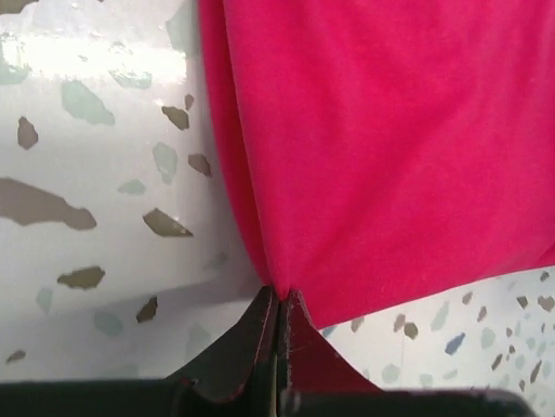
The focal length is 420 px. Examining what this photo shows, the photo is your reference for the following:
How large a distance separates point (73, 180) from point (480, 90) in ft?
0.616

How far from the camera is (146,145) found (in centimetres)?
14.2

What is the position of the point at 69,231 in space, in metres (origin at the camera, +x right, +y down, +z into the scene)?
(-0.064, 0.007, 0.134)

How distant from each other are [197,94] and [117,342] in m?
0.090

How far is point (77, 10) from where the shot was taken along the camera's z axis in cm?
12.6

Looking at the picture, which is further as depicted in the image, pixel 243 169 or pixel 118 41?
pixel 243 169

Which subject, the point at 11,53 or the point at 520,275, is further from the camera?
the point at 520,275

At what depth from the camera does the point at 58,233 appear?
13.3cm

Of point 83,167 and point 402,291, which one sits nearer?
point 83,167

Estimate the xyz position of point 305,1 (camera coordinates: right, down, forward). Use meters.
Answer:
(0.010, -0.075, 0.155)

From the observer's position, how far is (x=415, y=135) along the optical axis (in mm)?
187

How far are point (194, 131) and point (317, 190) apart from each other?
0.050 meters

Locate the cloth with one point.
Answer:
[383,125]

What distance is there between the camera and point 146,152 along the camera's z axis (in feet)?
0.467

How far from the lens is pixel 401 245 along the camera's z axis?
0.604 ft

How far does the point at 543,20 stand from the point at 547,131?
61 mm

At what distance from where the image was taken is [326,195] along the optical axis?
0.539ft

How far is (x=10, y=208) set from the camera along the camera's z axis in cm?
12.5
